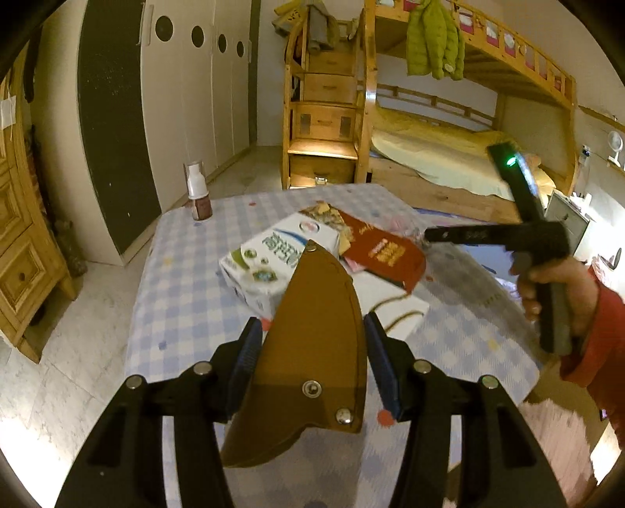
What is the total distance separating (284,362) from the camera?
97 mm

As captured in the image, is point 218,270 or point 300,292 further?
point 218,270

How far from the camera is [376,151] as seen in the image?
1.187 m

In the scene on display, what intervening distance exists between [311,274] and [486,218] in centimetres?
172.4

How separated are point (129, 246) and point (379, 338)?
3.843 ft

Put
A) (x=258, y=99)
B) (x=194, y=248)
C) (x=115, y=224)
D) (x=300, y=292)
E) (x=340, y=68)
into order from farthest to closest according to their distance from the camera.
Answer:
(x=258, y=99) > (x=340, y=68) > (x=115, y=224) > (x=194, y=248) > (x=300, y=292)

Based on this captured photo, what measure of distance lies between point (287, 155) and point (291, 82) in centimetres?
43.6

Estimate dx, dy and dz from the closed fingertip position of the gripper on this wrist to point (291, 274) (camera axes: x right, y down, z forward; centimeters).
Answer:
(-1.7, -2.6, 8.1)

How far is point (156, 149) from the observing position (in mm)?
925

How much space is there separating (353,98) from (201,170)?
1.791m

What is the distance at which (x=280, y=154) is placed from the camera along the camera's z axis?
2157 millimetres

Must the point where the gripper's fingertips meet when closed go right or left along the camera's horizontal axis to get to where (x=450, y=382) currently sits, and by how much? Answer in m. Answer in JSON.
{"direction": "right", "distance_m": 0.047}

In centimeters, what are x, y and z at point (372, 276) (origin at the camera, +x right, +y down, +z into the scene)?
(6.4, 1.3, 24.5)

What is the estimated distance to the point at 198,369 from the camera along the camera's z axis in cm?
7.2

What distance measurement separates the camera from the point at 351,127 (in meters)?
1.421

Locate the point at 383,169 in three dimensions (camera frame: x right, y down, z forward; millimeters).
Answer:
(404, -533, 1244)

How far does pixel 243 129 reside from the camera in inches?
79.18

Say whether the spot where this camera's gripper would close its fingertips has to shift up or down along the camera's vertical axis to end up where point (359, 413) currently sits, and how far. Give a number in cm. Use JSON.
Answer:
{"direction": "down", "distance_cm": 2.4}

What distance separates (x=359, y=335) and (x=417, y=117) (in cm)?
284.6

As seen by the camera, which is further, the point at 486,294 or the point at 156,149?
the point at 156,149

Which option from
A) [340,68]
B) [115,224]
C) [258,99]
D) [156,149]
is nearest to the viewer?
[115,224]

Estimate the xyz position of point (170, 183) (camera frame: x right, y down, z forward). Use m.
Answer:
(-0.789, -0.451, 1.130)

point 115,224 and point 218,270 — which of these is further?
point 115,224

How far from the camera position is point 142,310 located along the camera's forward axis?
0.685 ft

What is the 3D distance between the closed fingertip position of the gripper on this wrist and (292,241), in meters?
0.120

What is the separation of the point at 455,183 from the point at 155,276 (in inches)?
59.35

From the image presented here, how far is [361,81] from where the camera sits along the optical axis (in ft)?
6.502
